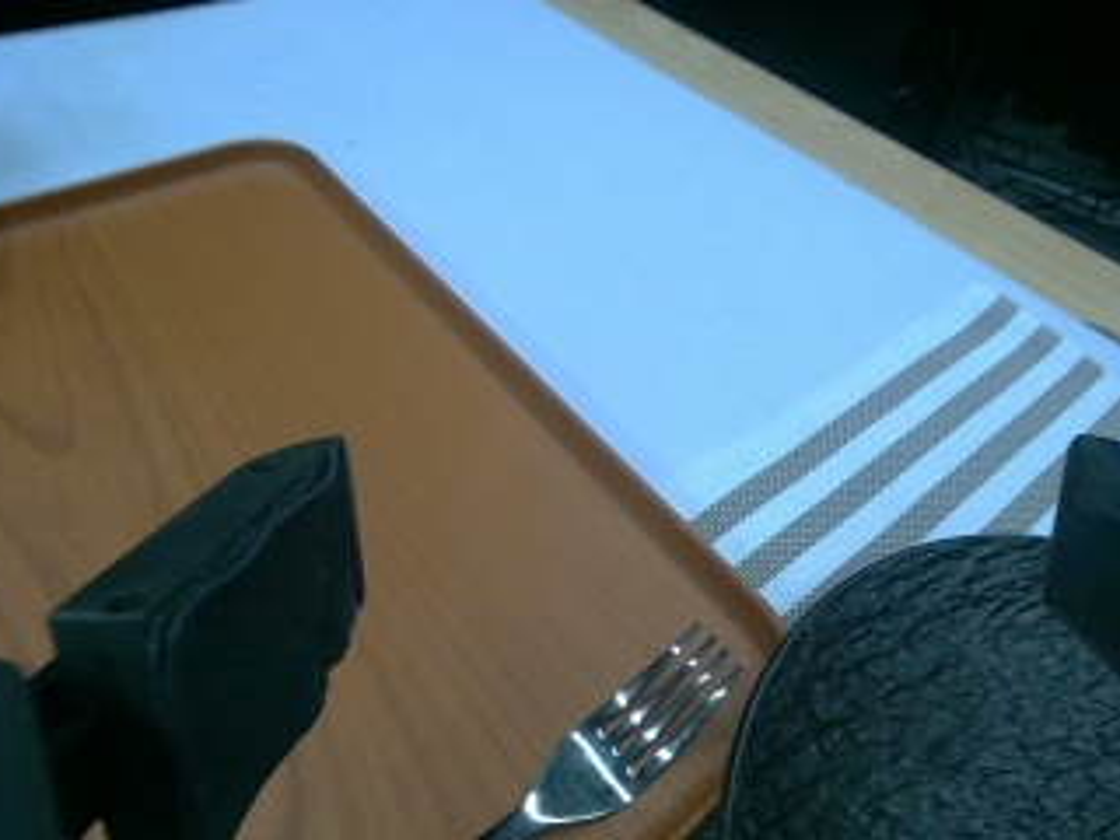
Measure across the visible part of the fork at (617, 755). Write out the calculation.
Actual size: about 2.4 cm
Opposite edges: (583, 721), (645, 783)
Apparent size = sqrt((645 - 583)^2 + (783 - 721)^2) = 88 px
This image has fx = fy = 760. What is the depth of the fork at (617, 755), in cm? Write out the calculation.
Depth = focal length * actual size / apparent size = 760 * 2.4 / 88 = 20.7 cm
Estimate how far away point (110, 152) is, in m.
0.389
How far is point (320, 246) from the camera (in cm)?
34.7
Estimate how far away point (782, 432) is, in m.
0.299
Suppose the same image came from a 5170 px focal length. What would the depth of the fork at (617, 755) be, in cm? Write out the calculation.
Depth = focal length * actual size / apparent size = 5170 * 2.4 / 88 = 141.0 cm
